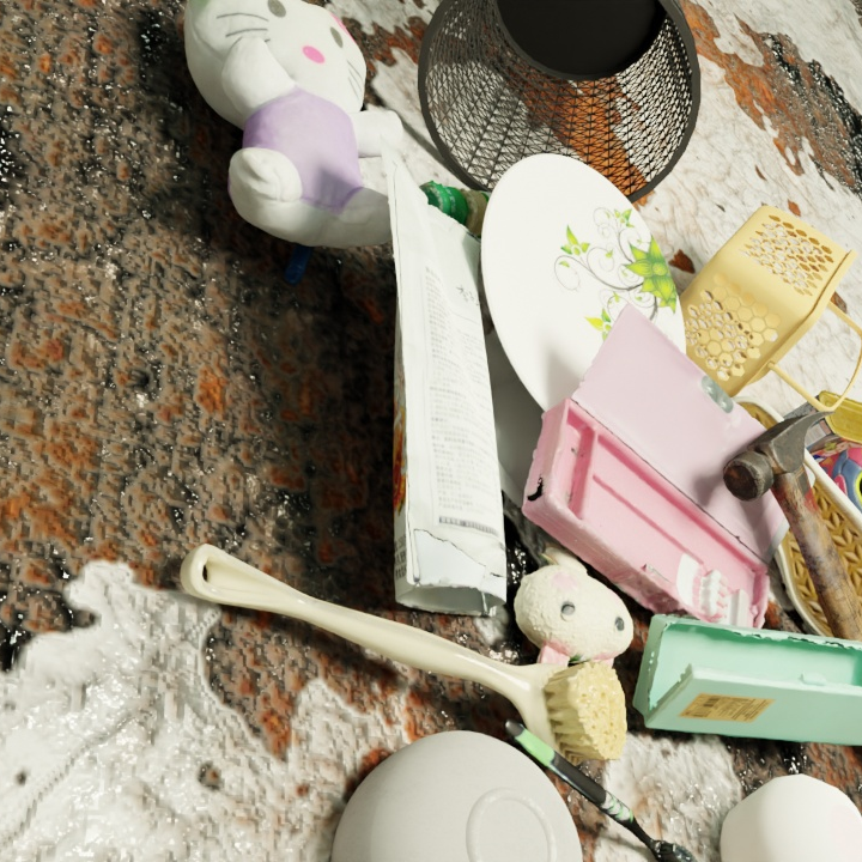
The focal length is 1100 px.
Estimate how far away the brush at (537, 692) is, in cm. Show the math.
Edges: (184, 591), (625, 720)
Physical size across the view: about 25.1 cm
Size in the image = sqrt((625 - 184)^2 + (720 - 591)^2) = 459 px
Depth = focal length * physical size / size in the image = 1100 * 25.1 / 459 = 60.2 cm
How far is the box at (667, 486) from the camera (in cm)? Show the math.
Edges: (542, 416), (768, 591)
Physical size across the view: about 20.4 cm
Size in the image = sqrt((768 - 542)^2 + (591 - 416)^2) = 286 px
Depth = focal length * physical size / size in the image = 1100 * 20.4 / 286 = 78.5 cm
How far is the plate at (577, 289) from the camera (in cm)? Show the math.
Edges: (501, 175), (585, 373)
Physical size across the view: about 16.2 cm
Size in the image = sqrt((585 - 501)^2 + (373 - 175)^2) = 215 px
Depth = focal length * physical size / size in the image = 1100 * 16.2 / 215 = 82.9 cm
